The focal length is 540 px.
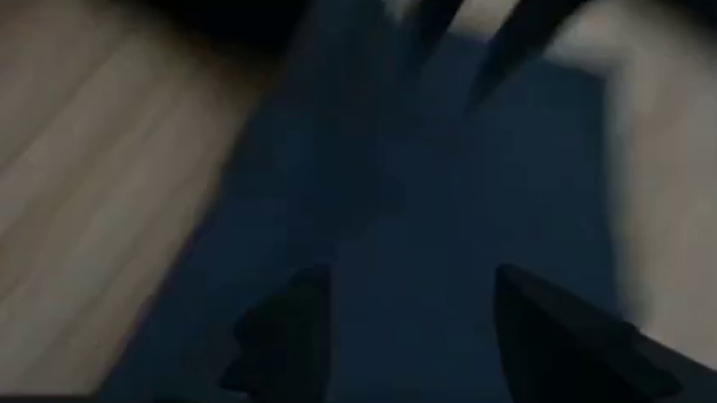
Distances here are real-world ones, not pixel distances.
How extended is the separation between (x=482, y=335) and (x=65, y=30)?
35.4cm

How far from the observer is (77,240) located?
327 millimetres

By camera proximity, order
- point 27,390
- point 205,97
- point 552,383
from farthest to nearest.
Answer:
point 205,97
point 27,390
point 552,383

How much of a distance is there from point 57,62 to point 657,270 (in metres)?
0.475

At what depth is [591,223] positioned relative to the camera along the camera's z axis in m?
0.425

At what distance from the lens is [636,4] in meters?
0.549

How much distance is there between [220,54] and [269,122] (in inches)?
2.71

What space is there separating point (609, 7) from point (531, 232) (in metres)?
0.283

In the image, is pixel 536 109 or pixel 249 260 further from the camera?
pixel 536 109

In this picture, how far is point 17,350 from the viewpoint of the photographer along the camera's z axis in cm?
29.8

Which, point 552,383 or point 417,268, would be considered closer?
point 552,383

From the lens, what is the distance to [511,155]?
42.3 centimetres

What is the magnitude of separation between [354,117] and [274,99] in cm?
5.9

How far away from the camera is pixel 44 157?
13.39 inches

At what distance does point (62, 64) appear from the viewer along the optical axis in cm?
36.6

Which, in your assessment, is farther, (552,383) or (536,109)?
(536,109)

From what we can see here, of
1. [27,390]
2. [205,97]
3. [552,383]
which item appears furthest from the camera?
[205,97]

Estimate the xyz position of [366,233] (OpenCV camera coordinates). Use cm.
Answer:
(0.5, 2.2, 36.9)

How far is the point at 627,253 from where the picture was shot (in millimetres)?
428

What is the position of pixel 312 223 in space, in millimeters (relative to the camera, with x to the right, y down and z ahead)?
(-30, 15, 363)

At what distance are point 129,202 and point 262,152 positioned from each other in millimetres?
91

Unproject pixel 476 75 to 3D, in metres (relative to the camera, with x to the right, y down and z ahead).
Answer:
(0.097, -0.103, 0.441)

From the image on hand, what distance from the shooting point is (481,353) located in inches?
14.02
